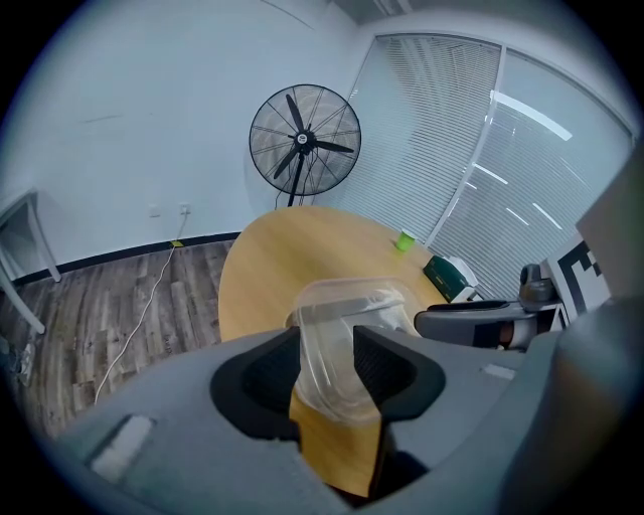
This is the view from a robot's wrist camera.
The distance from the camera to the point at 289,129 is 32.2 inches.
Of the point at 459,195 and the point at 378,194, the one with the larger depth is the point at 378,194.
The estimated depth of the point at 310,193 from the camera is 42.4 inches.
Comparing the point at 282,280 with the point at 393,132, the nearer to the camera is the point at 282,280.
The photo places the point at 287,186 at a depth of 43.0 inches.
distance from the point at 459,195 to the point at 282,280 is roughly 39.7 inches
